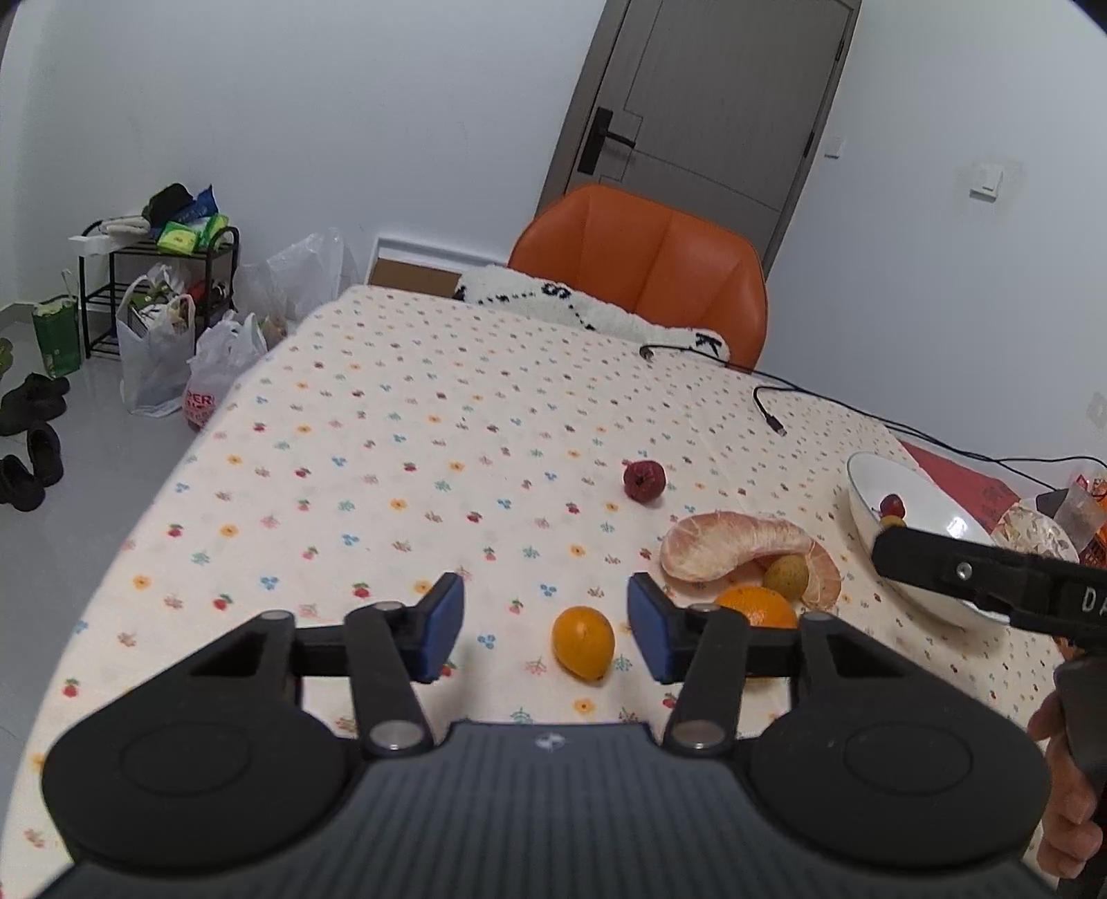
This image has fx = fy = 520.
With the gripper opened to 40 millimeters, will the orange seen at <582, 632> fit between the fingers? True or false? true
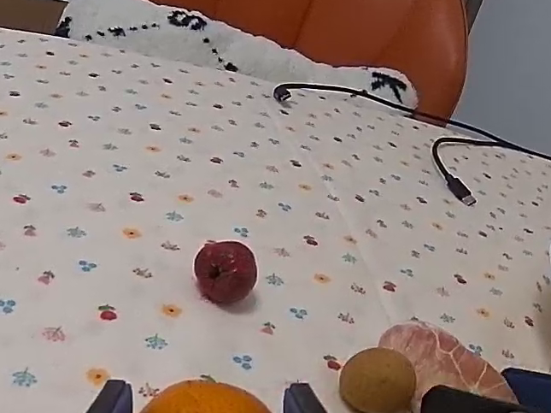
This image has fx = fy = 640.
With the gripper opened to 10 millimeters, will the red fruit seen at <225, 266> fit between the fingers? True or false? false
